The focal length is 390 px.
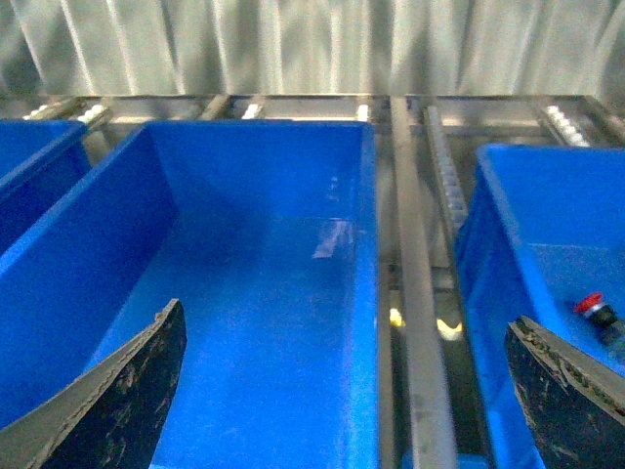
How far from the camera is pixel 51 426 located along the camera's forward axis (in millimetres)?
62

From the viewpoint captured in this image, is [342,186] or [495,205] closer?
[495,205]

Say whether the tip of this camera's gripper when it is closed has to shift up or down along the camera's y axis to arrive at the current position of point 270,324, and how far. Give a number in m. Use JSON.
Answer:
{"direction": "down", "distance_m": 0.090}

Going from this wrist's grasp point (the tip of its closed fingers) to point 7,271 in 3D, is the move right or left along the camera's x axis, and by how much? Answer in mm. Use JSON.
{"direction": "left", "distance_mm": 299}

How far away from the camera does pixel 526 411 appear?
0.299 ft

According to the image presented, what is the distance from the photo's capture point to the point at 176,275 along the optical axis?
0.587 m

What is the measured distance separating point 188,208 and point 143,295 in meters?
0.206

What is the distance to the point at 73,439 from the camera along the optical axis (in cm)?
6.1

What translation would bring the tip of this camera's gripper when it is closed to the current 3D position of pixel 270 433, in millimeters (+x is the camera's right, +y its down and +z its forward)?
(-52, 177, 297)

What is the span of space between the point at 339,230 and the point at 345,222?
2.4cm

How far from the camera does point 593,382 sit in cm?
7.2

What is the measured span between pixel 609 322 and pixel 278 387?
40.6 cm

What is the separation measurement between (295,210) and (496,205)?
0.343 meters

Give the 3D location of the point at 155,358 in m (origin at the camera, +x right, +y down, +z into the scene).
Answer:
(-0.034, 0.025, 0.083)

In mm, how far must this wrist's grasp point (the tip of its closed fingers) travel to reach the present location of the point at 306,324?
418

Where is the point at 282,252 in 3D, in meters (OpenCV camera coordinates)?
(-0.048, 0.022, 0.625)

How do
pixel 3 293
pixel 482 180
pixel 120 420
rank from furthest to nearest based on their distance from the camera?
pixel 482 180, pixel 3 293, pixel 120 420

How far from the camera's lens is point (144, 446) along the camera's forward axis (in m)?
0.081

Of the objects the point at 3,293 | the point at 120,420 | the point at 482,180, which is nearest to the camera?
the point at 120,420

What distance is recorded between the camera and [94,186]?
1.596 feet

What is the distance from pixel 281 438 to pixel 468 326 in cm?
25.2

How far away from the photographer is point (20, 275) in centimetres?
37.9

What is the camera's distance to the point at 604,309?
1.561ft

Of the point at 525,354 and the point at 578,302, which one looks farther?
the point at 578,302

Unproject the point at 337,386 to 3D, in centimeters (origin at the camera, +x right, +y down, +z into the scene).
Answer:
(2.8, 16.6, 43.8)

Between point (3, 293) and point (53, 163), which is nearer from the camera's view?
point (3, 293)

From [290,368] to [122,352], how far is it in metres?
0.398
